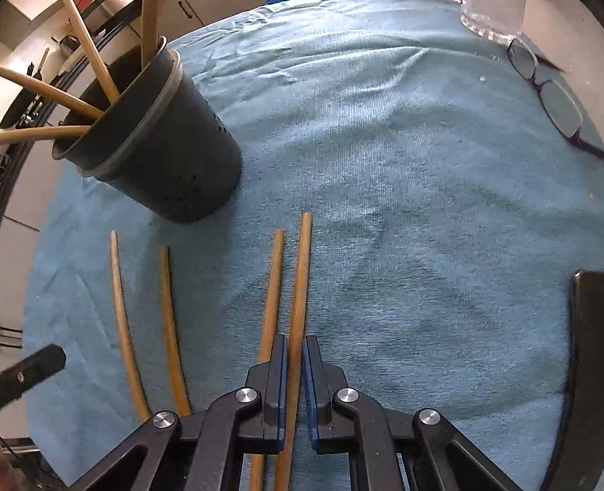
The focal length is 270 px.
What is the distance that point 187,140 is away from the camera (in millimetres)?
116

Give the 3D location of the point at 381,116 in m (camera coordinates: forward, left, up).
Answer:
(0.156, -0.053, 0.087)

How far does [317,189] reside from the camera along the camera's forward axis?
0.150 meters

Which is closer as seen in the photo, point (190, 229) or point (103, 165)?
point (103, 165)

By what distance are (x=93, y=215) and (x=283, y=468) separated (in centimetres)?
27.6

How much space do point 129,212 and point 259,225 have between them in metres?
0.129

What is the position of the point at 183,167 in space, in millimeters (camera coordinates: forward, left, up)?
(125, 61, 42)

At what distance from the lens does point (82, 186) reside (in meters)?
0.240

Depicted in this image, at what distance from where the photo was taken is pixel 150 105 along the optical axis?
3.42 inches

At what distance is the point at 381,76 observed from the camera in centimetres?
17.1

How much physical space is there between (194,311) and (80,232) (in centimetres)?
19.3

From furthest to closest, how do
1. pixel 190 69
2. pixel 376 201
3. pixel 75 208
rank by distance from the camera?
pixel 190 69 → pixel 75 208 → pixel 376 201

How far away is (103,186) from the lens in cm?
22.0

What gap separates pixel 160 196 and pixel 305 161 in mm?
88

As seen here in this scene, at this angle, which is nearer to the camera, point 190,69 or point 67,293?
point 67,293

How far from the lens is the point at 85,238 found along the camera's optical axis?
20.2 centimetres

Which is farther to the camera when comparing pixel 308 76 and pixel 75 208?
pixel 75 208

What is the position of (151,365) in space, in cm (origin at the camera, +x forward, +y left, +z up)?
(14.0, 9.9, -7.6)

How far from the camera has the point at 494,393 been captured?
0.296ft

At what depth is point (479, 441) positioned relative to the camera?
8.2 centimetres

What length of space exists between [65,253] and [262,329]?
0.262 meters

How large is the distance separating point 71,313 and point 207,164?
0.679 feet

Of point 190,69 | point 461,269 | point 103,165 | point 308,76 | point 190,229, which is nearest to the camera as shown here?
point 103,165
